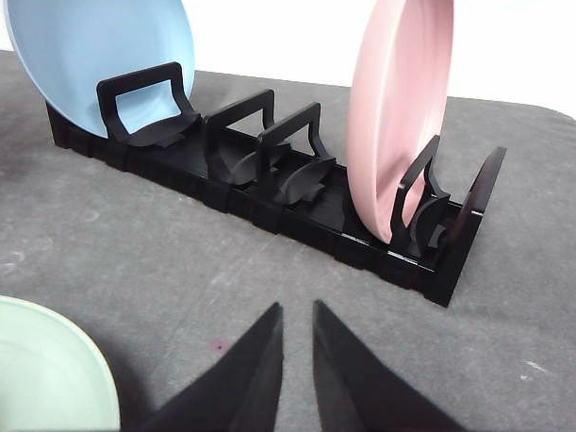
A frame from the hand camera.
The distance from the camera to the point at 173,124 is 45.6 centimetres.
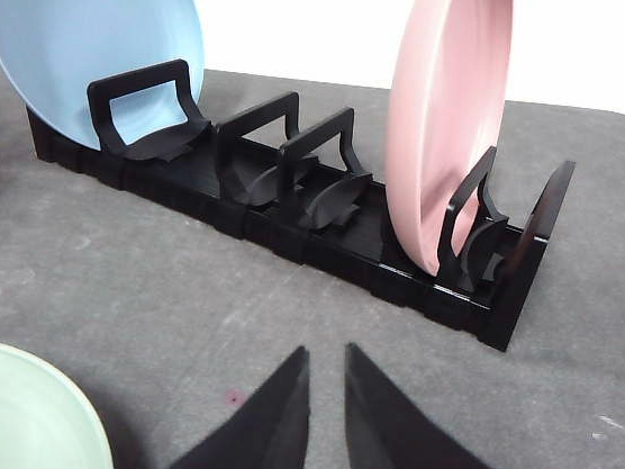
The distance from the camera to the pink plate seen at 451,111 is 36.5 centimetres.
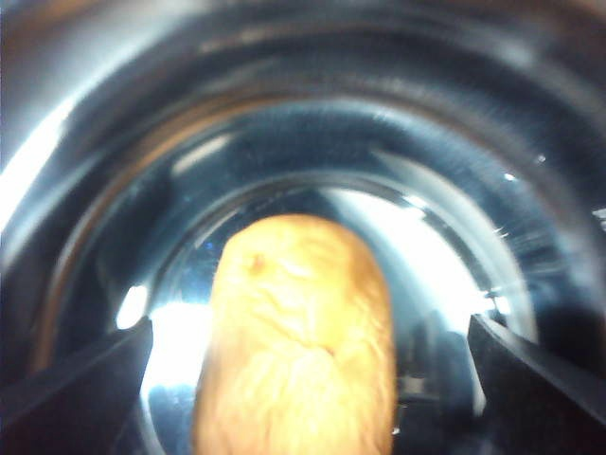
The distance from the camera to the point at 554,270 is 12.5 centimetres.
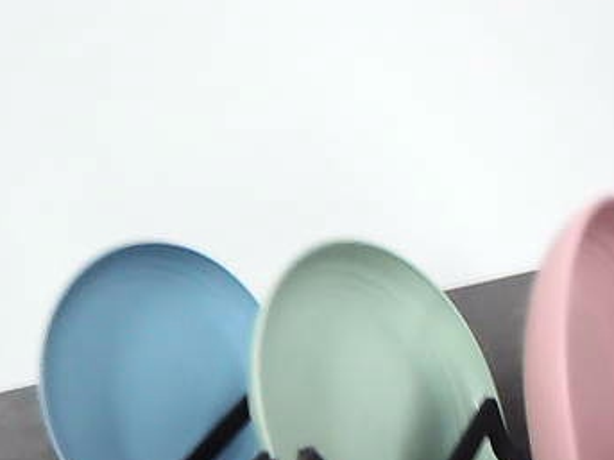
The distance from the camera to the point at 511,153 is 73.9 centimetres.
